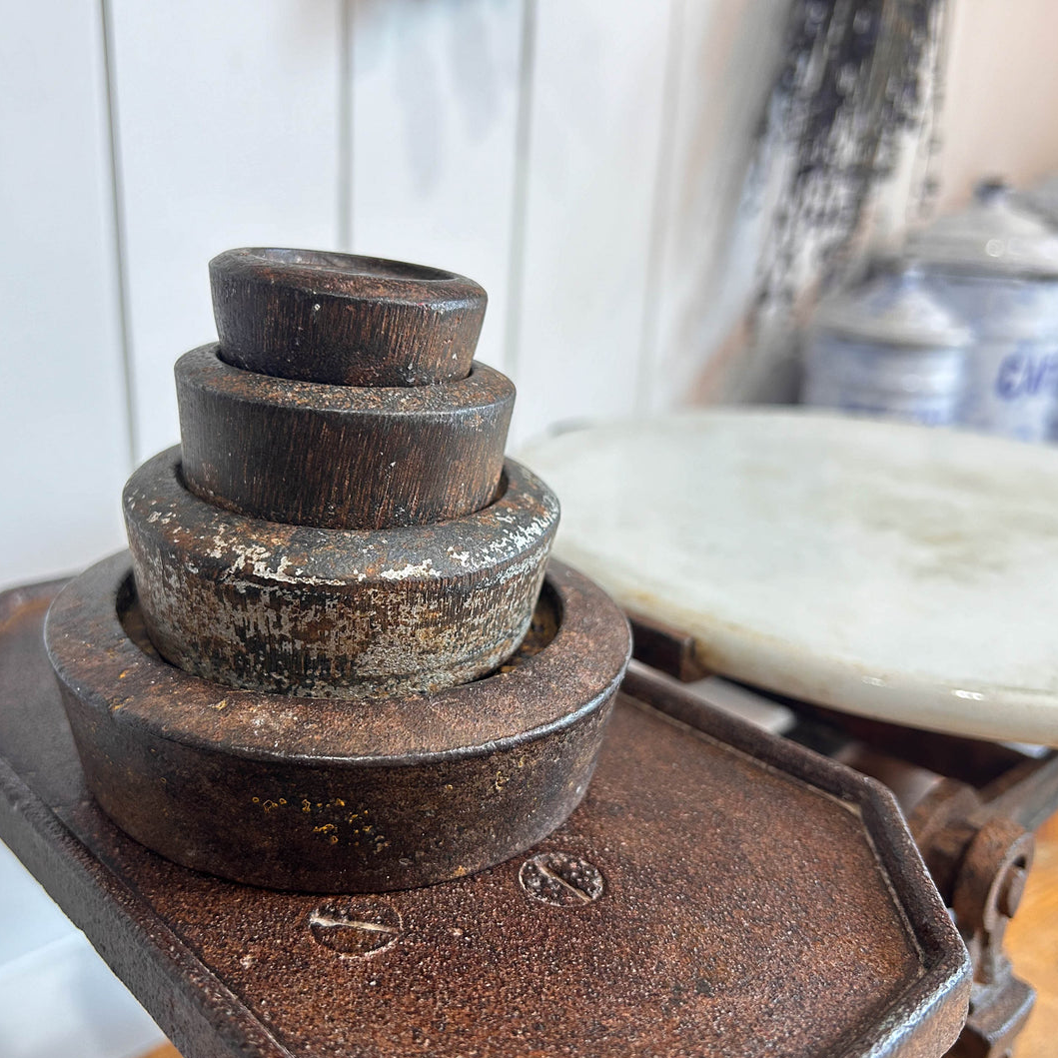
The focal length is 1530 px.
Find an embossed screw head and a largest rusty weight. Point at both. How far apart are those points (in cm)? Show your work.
Embossed screw head: pixel (356, 926), depth ≈ 30.3 cm
Largest rusty weight: pixel (333, 749), depth ≈ 29.3 cm
Offset across the image ≈ 3.6 cm
Depth offset = 30.3 - 29.3 = 1.0 cm
Total distance = √(offset across the image² + depth offset²) = √(3.6² + 1.0²) = 3.7 cm
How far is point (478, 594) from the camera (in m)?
0.309
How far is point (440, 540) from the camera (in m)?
0.308
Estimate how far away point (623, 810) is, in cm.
33.6
